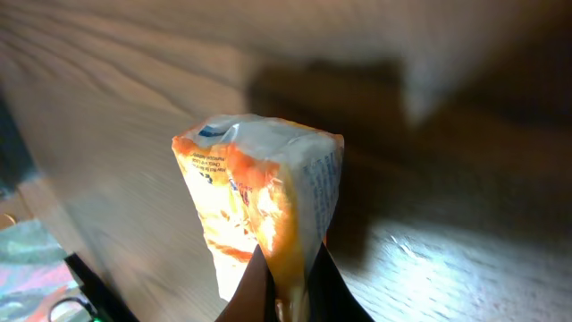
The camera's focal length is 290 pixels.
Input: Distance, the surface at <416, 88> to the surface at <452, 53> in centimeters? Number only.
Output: 1.1
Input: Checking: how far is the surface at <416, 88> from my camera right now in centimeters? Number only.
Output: 7.1
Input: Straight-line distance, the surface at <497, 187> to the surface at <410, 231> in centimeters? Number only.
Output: 2.7
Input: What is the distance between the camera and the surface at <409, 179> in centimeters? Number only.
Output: 8.1
